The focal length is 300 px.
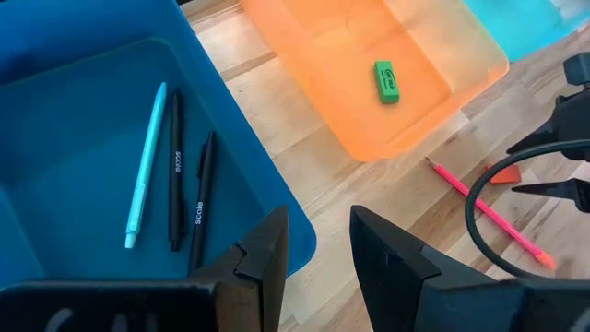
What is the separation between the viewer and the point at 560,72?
1.382 ft

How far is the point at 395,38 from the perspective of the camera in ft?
1.187

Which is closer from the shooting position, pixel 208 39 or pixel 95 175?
pixel 95 175

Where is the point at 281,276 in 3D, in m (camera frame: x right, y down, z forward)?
(-0.004, 0.029, 0.082)

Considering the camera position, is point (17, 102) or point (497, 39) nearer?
point (17, 102)

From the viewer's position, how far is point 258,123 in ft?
0.959

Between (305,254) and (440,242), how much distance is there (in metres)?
0.172

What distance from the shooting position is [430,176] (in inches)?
12.75

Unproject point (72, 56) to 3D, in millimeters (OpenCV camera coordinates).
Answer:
(-195, -97, 257)

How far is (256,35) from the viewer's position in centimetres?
31.6

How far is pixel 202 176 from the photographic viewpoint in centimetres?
26.1

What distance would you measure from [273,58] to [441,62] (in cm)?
20.5

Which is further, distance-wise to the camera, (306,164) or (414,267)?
(306,164)

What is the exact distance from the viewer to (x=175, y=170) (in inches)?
10.09

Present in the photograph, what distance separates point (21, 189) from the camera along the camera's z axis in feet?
0.754

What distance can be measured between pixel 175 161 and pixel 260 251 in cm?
21.2

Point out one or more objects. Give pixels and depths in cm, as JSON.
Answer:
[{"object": "green eraser", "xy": [387, 82], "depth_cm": 33.2}]

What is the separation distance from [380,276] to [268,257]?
0.105ft
